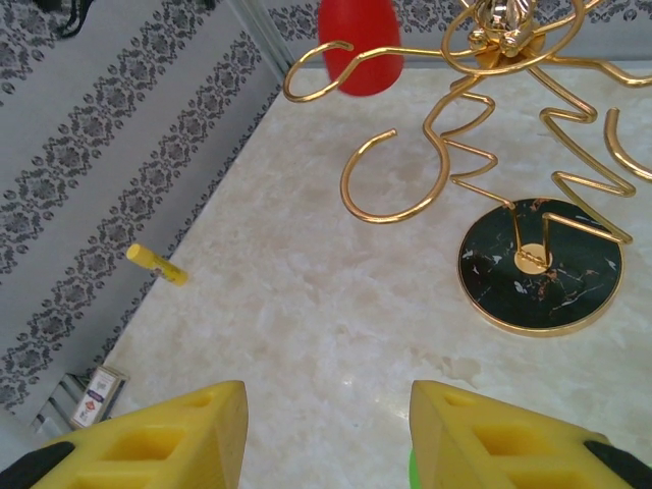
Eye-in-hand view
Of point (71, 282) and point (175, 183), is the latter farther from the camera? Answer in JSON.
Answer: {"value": true}
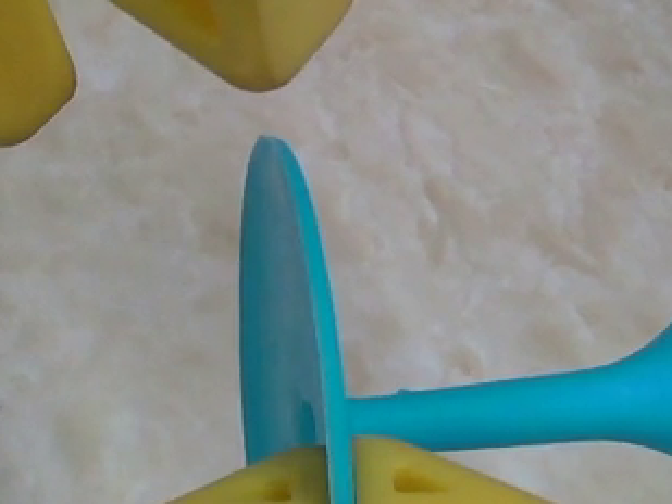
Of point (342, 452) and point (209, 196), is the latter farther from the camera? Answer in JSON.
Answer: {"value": true}
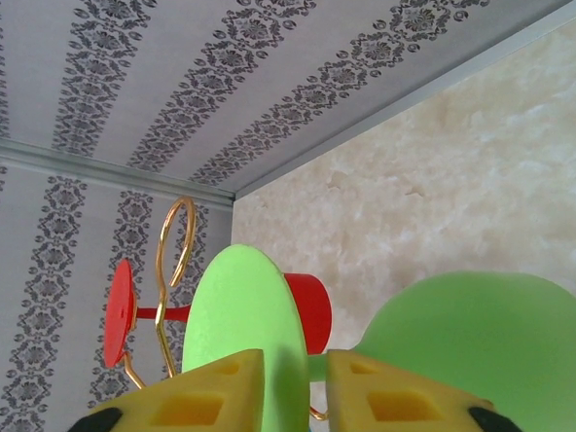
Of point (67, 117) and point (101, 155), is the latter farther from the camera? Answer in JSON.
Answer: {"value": true}
